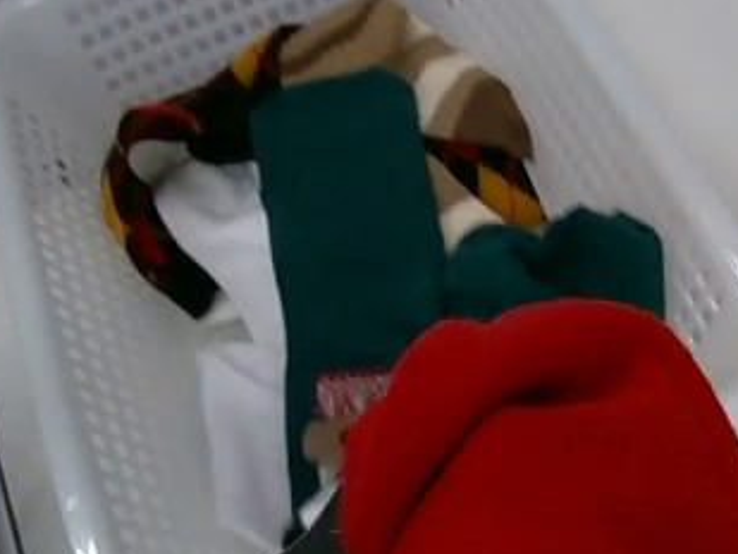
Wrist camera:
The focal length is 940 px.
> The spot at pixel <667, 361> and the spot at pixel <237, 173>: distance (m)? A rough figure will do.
0.39 meters
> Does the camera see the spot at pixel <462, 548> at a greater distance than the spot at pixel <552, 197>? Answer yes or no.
No
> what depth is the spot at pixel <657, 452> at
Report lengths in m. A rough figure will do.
0.10 meters
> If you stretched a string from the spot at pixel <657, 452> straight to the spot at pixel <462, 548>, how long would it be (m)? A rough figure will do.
0.03 meters
